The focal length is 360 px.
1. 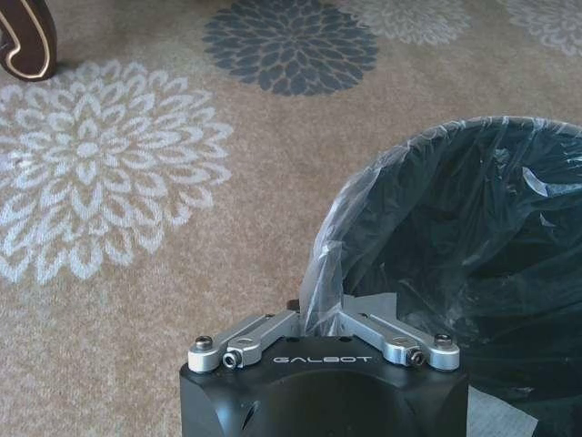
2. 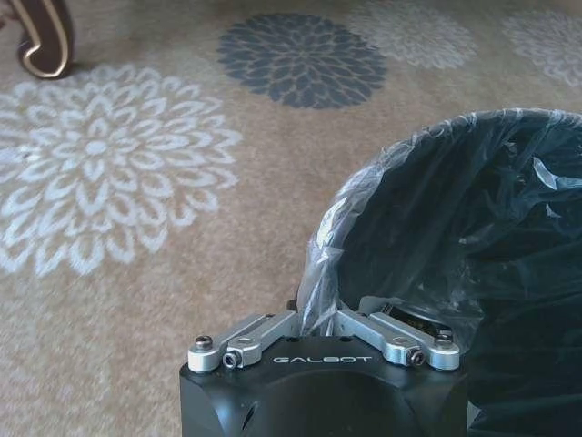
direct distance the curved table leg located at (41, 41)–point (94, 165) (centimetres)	24.5
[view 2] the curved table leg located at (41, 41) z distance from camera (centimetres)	58.7
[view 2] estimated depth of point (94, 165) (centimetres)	54.1
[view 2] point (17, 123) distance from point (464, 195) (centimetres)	66.5
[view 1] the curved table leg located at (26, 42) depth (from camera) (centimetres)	57.6
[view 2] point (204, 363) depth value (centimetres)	11.9
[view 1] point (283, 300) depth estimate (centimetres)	46.1
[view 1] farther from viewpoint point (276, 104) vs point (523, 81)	point (523, 81)
